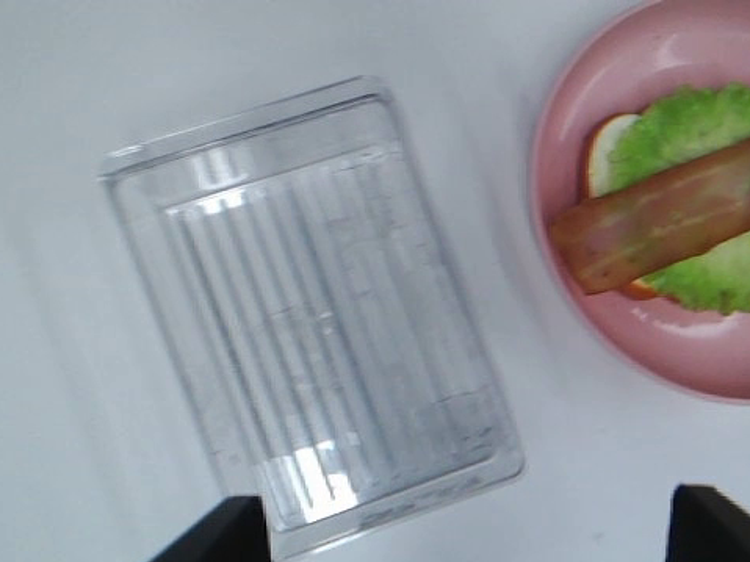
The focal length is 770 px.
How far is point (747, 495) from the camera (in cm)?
40.5
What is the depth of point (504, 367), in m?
0.399
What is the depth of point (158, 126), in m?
0.390
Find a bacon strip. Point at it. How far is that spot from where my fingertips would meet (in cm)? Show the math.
Where the fingertips would meet: at (463, 544), depth ~ 12.1 cm
Bacon strip: at (614, 238), depth ~ 37.3 cm
Forward = object depth - fingertip depth = 37.3 - 12.1 = 25.2 cm
Right of the fingertips ~ 7.3 cm
Down from the fingertips ~ -8.1 cm
Total distance = sqrt(forward**2 + right**2 + down**2) = sqrt(25.2**2 + 7.3**2 + (-8.1)**2) = 27.5 cm
